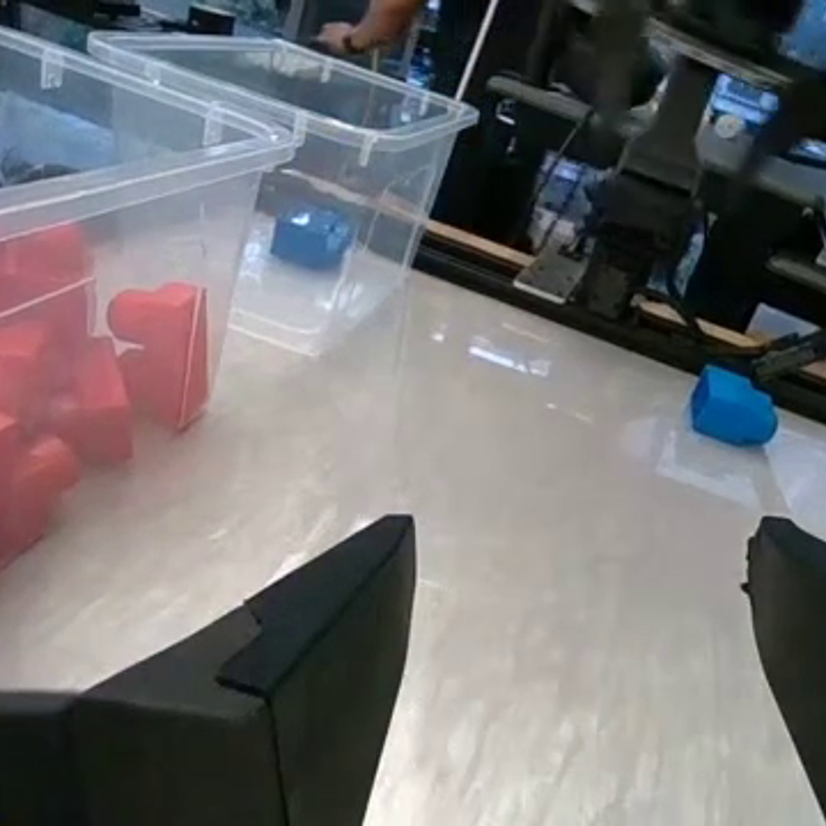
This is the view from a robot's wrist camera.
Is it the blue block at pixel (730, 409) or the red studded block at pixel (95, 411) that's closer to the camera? The red studded block
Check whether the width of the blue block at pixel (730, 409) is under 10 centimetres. Yes
